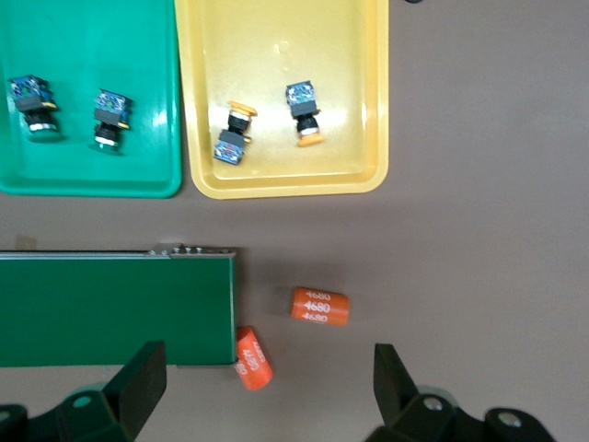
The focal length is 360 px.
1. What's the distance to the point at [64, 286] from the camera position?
It's about 45.0 cm away.
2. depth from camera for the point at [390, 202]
Estimated at 51.9 cm.
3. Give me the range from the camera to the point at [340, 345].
Roughly 56.0 cm.
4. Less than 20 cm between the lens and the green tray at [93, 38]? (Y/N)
N.
